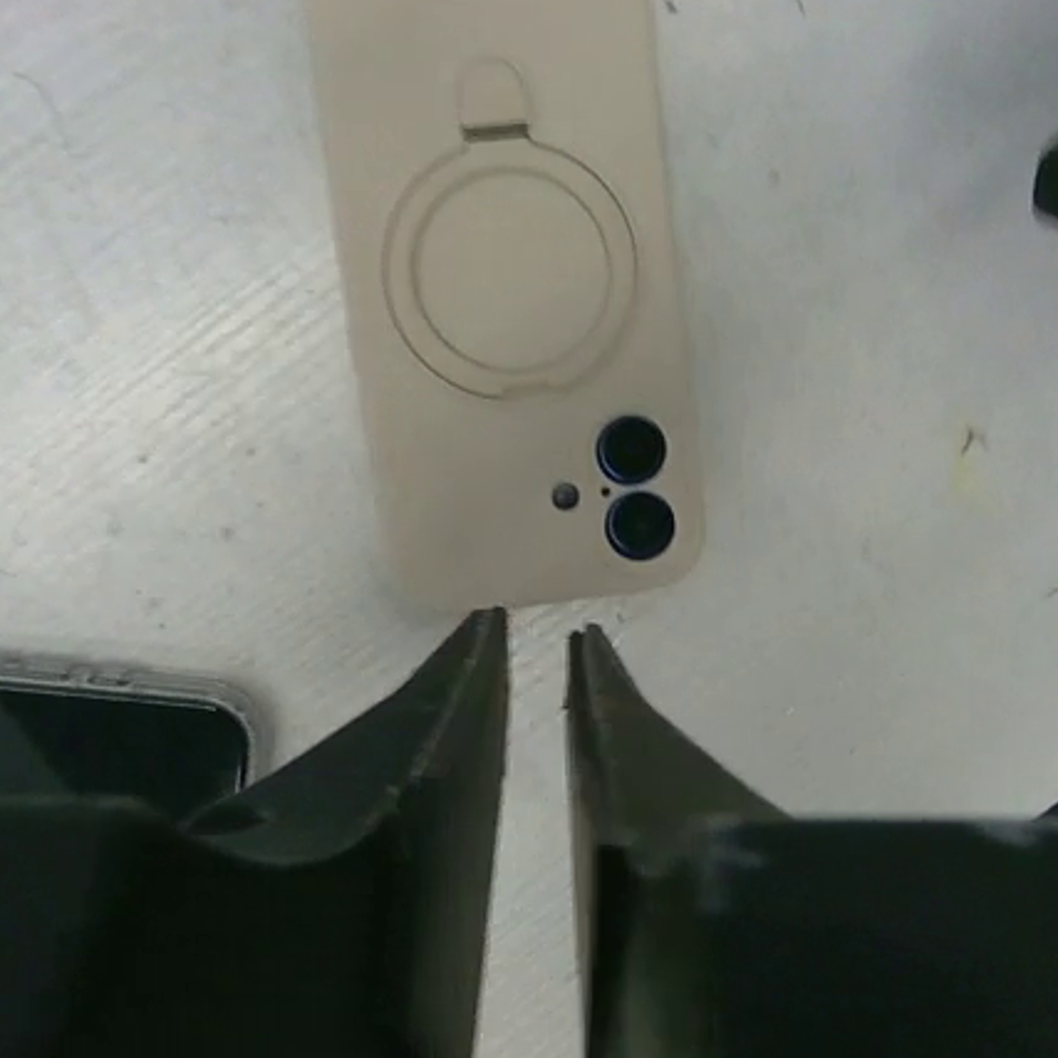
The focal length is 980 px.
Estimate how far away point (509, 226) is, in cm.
22.6
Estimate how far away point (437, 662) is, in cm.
12.2
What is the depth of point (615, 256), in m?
0.23
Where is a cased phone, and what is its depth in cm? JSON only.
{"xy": [486, 95], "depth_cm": 22.0}
